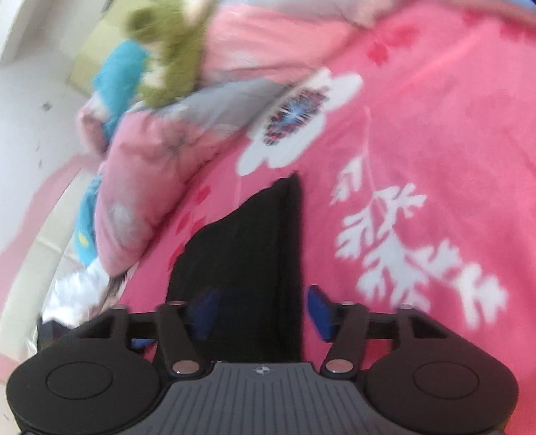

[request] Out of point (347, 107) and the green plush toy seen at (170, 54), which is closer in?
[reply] point (347, 107)
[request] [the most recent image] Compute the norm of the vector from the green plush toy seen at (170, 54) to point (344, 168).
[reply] 38.8 centimetres
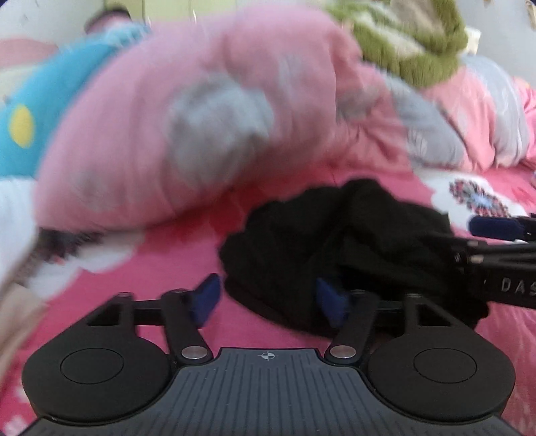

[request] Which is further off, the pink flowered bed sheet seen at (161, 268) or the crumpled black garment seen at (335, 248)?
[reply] the pink flowered bed sheet
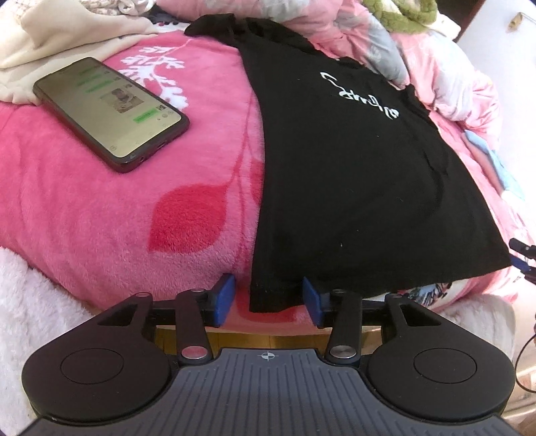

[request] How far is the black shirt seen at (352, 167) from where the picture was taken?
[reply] 22.0 centimetres
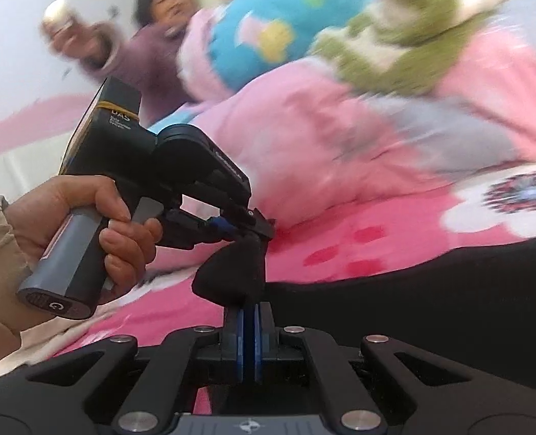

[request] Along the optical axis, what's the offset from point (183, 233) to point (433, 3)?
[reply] 12.9 centimetres
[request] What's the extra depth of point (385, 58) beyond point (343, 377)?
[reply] 42.2 centimetres
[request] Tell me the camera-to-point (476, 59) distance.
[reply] 44.3 centimetres
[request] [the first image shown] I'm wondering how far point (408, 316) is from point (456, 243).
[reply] 6.9 centimetres
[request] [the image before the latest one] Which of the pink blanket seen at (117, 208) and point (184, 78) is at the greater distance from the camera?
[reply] point (184, 78)
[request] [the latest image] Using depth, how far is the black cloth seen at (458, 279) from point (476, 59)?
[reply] 33.3 centimetres
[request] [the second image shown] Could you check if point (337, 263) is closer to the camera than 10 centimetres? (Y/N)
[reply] N
